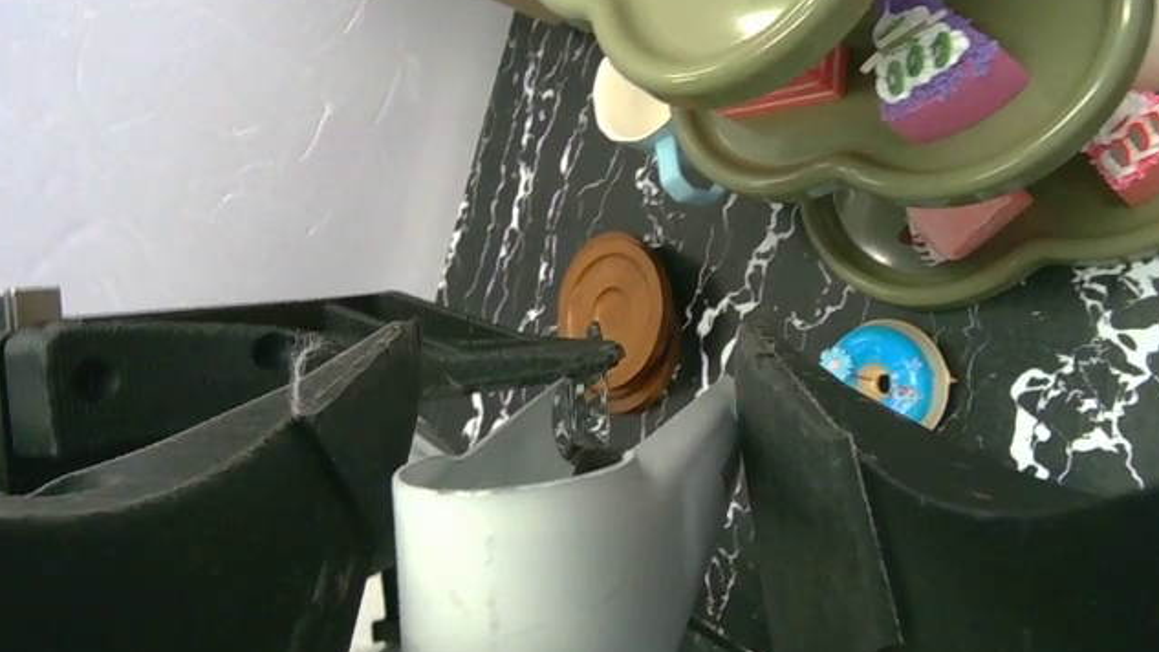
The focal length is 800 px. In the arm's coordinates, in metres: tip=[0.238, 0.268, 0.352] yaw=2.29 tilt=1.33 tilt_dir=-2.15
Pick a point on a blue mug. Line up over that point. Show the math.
Blue mug: pixel (632, 114)
Spot straight below the gripper: (1118, 440)
Error right in the picture ≈ -0.195 m
Error up in the picture ≈ 0.205 m
Picture right, in the arm's axes = (cos(yaw), sin(yaw)) = (cos(2.29), sin(2.29)) = (-0.659, 0.752)
Picture up, in the arm's axes = (-sin(yaw), cos(yaw)) = (-0.752, -0.659)
Move = error right × picture right + error up × picture up = -0.195 × (-0.659, 0.752) + 0.205 × (-0.752, -0.659) = (-0.026, -0.282) m
Target = tip + move = (0.238, 0.268) + (-0.026, -0.282) = (0.212, -0.014) m
Distance to move = √((-0.026)² + (-0.282)²) = 0.283 m
Already lined up (within 0.02 m)? 0.283 ≥ 0.02, so no
